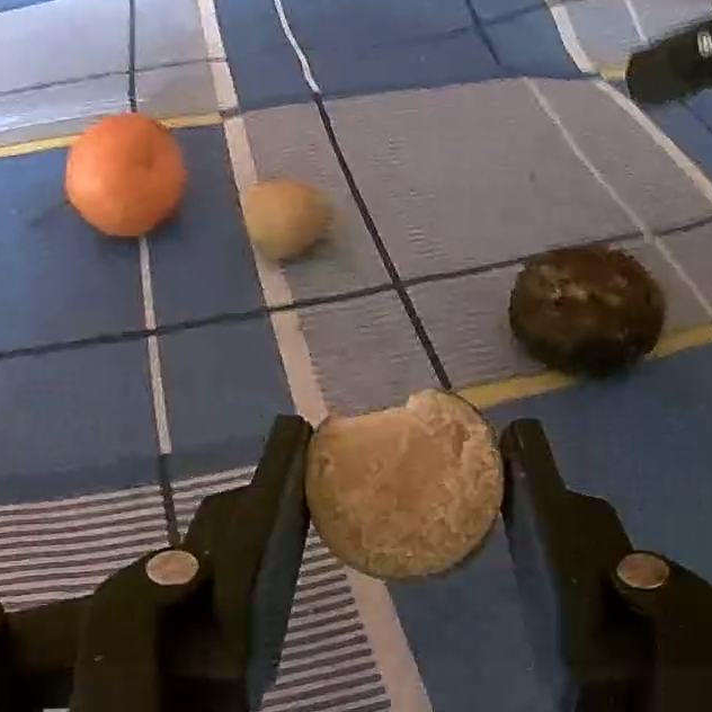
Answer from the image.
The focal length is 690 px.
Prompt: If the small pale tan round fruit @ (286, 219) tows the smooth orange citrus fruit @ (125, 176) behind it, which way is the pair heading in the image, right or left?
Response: Right.

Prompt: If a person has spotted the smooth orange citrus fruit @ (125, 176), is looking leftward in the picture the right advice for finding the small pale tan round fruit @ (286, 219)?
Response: No.

